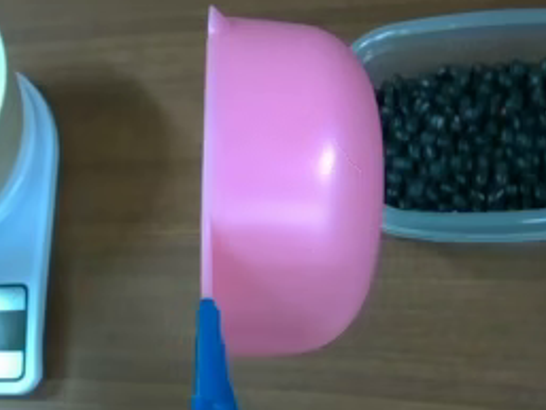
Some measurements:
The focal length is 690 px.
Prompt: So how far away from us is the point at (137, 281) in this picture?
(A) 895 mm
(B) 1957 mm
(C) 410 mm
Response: C

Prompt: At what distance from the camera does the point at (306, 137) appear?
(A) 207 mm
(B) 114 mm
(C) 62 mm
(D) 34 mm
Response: B

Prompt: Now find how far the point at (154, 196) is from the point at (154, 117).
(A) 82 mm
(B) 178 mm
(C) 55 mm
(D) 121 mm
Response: C

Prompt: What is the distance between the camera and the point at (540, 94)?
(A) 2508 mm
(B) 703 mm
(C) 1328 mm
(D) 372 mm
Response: D

